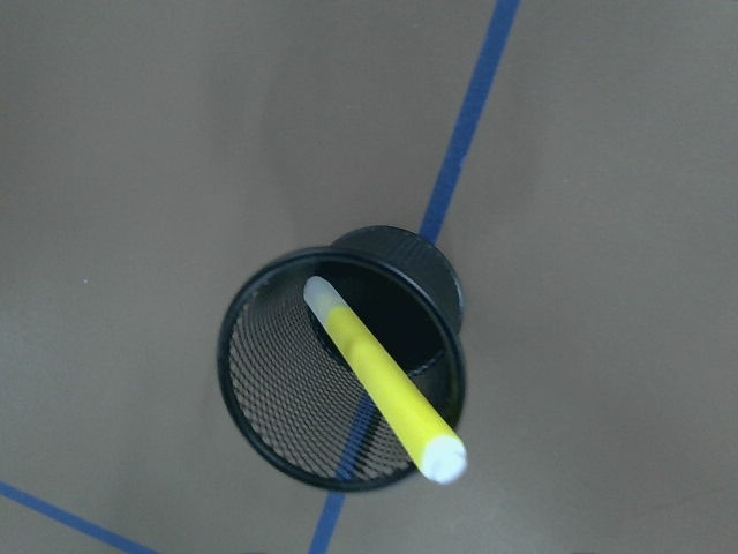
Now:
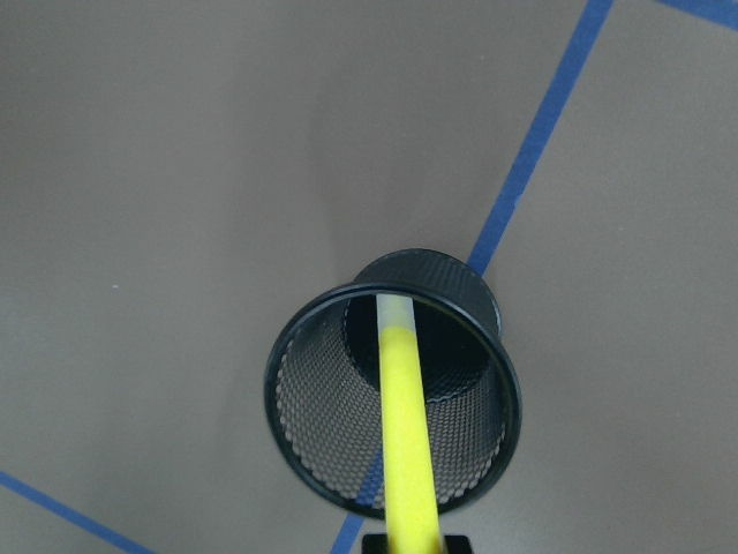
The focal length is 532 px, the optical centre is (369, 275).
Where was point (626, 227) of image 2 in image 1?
[575, 178]
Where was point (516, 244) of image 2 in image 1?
[466, 206]
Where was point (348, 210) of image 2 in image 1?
[296, 188]
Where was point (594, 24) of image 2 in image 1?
out of view
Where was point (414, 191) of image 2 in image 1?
[359, 161]
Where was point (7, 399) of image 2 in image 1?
out of view
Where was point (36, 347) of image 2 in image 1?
out of view
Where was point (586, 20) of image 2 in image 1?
out of view
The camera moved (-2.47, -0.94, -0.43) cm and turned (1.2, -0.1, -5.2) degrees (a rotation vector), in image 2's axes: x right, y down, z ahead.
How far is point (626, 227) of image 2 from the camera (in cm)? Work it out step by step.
Match in image 1: (575, 178)
Lens distortion: small
Without the rotation = (575, 178) rotated by (-1.2, 0.1, 5.2) degrees = (583, 208)
Disparity in x = 583 − 626 = -43 px
Pixels from centre = 583 − 369 = 214 px
Depth = (focal length × move right − pixels from centre × move ahead) / disparity = (532 × (-2.47) − 214 × (-0.43)) / (-43) = (-1314.04 − (-92.02)) / (-43) = -1222.02 / (-43) = 28.4 cm
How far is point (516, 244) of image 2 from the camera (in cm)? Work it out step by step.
Match in image 1: (466, 206)
Lens distortion: small
Without the rotation = (466, 206) rotated by (-1.2, 0.1, 5.2) degrees = (472, 226)
Disparity in x = 472 − 516 = -44 px
Pixels from centre = 472 − 369 = 103 px
Depth = (focal length × move right − pixels from centre × move ahead) / disparity = (532 × (-2.47) − 103 × (-0.43)) / (-44) = (-1314.04 − (-44.29)) / (-44) = -1269.75 / (-44) = 28.9 cm
